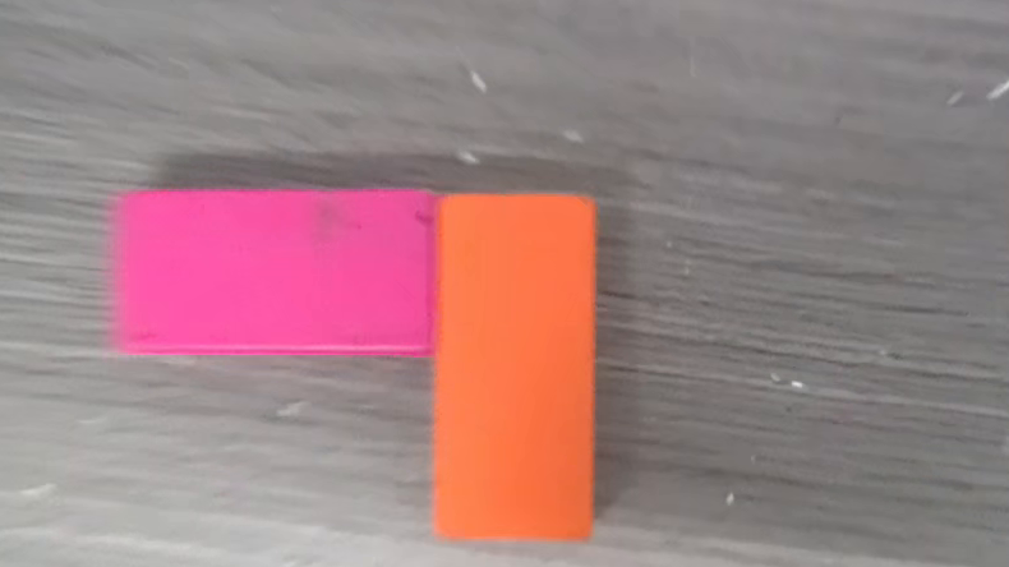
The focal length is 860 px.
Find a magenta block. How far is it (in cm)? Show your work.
Location: (244, 273)
Edges: (115, 273), (432, 273)
Apparent size = 432 − 115 = 317 px
Real size ≈ 5.8 cm
Depth = focal length × real size ÷ apparent size = 860 × 5.8 ÷ 317 = 15.7 cm
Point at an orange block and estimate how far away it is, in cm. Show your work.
Location: (516, 247)
Edges: (436, 366), (594, 368)
Apparent size = √((594 − 436)² + (368 − 366)²) = 158 px
Real size ≈ 2.9 cm
Depth = focal length × real size ÷ apparent size = 860 × 2.9 ÷ 158 = 15.8 cm
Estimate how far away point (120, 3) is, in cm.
17.2
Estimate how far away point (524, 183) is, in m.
0.170
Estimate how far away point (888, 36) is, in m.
0.168
